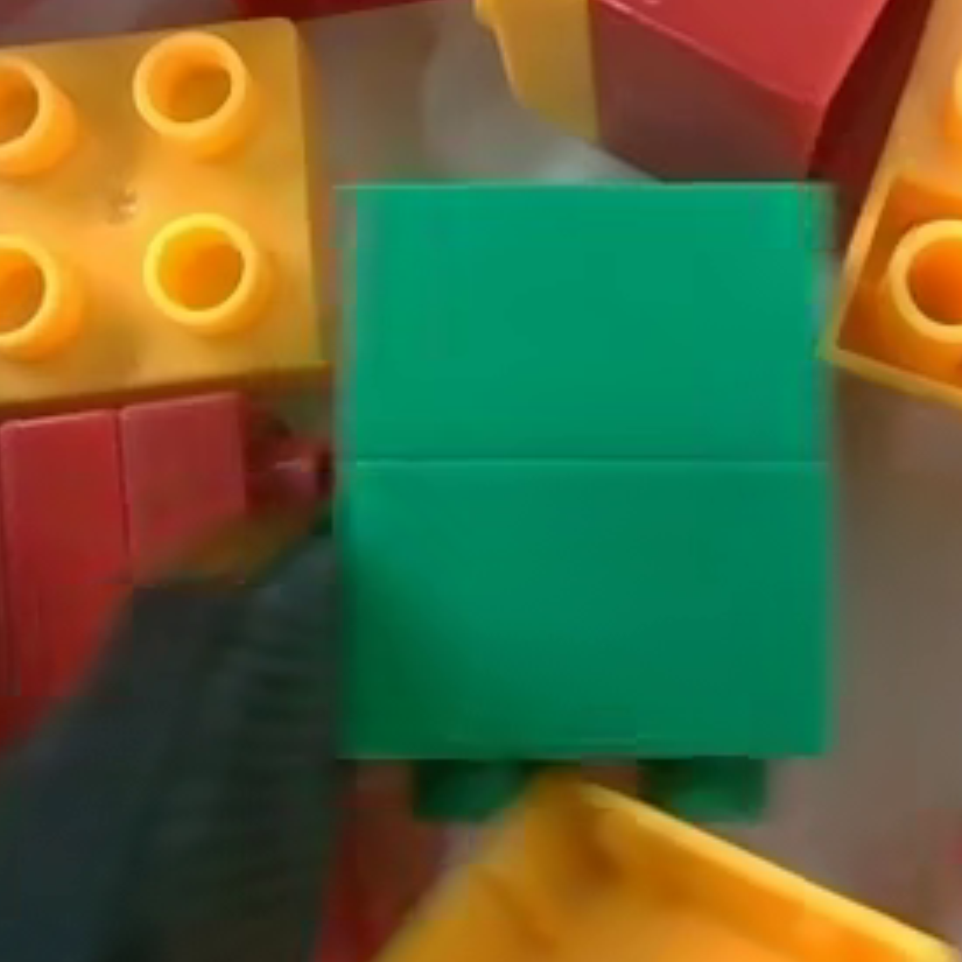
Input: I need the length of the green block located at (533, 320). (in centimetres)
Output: 3.2 centimetres.
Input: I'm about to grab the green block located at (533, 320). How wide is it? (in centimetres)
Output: 1.9 centimetres.
